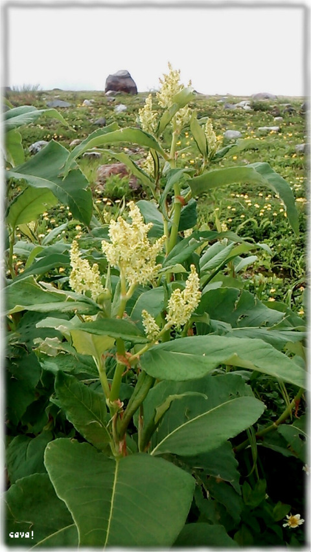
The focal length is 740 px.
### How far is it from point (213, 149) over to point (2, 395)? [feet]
1.9 feet

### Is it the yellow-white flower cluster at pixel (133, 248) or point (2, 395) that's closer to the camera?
the yellow-white flower cluster at pixel (133, 248)

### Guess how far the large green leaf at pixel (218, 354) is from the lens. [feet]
3.2 feet

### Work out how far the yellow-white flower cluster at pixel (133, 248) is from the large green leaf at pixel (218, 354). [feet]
0.6 feet

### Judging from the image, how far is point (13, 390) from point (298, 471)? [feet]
1.8 feet

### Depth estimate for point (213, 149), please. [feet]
4.3 feet

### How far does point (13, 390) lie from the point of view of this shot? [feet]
4.3 feet

